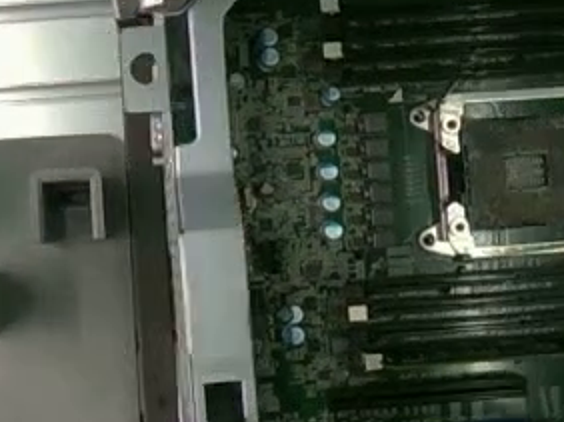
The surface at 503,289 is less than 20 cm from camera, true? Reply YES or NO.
NO
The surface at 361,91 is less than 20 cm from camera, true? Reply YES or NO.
NO
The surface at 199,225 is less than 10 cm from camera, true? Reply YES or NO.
NO
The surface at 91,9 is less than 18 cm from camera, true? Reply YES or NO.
NO
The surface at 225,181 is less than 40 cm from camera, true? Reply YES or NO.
YES
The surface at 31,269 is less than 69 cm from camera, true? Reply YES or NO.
YES
